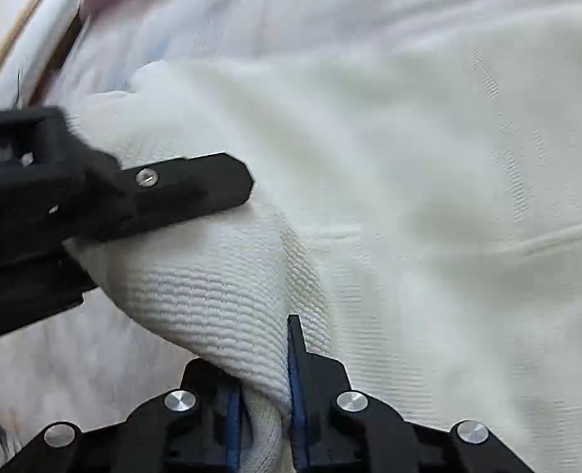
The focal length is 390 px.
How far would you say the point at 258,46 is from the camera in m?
0.406

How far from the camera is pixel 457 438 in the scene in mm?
69

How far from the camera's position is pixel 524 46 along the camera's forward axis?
242 millimetres

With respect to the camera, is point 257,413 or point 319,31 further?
point 319,31

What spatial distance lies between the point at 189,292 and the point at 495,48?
0.294 meters

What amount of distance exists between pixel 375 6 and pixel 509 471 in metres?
0.395

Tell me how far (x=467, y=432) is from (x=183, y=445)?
0.197 feet

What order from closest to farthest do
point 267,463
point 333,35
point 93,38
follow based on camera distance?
point 267,463
point 333,35
point 93,38

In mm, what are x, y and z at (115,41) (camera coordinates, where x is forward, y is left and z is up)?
(647, 341, 388)

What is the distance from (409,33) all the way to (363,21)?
2.22 inches

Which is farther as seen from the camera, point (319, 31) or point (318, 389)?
point (319, 31)

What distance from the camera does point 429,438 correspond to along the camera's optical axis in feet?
0.243

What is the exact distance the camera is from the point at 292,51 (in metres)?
0.373

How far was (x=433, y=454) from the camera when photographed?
70mm

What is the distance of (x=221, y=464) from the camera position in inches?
2.57

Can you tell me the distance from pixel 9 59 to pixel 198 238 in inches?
71.58

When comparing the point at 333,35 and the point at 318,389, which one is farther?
the point at 333,35

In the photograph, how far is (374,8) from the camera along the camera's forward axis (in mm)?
338

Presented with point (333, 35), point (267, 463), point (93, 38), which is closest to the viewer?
point (267, 463)

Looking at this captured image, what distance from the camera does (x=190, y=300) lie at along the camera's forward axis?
0.089m

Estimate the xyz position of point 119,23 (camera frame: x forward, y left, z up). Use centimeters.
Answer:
(67.8, 35.5, 45.0)

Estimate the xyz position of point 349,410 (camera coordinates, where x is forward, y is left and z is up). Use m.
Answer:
(0.078, -0.013, -0.038)

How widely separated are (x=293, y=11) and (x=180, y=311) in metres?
0.416
